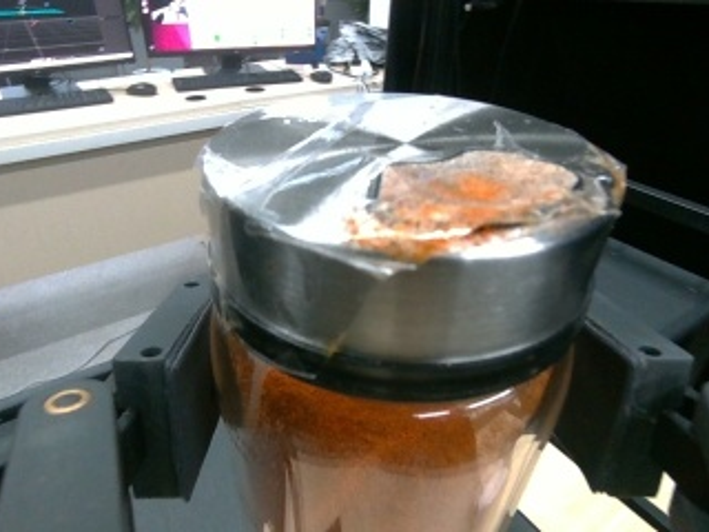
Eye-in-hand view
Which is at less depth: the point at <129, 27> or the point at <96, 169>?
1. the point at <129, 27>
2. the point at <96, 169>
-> 2. the point at <96, 169>
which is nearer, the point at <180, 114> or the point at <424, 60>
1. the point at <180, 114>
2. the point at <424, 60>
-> 2. the point at <424, 60>
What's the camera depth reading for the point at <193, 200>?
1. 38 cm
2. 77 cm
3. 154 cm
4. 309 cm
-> 3. 154 cm
